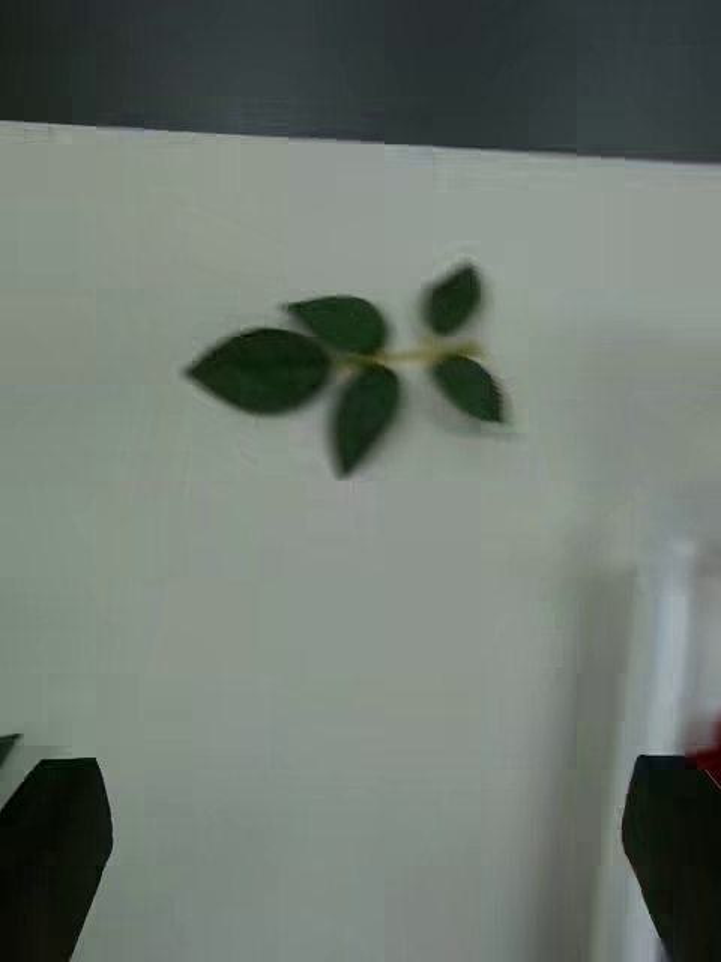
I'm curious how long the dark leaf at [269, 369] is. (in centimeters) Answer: 7.3cm
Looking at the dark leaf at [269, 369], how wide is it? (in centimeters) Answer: 4.2cm
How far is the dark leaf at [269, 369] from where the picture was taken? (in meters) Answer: 0.300m
